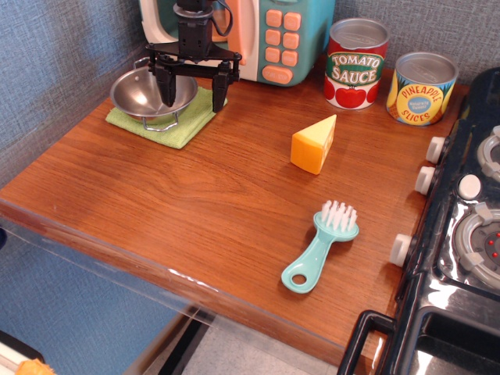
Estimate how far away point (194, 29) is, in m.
0.48
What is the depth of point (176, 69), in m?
0.52
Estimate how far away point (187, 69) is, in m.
0.52
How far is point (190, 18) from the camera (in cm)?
46.3
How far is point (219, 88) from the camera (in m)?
0.52
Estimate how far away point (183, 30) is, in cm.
48.2
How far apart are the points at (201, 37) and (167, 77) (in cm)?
6.1
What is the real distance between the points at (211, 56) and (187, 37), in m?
0.03
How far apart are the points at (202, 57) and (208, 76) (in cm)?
2.6
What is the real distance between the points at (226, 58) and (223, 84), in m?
0.03
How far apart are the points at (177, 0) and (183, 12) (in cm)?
1.2
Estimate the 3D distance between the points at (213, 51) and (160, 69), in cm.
6.0
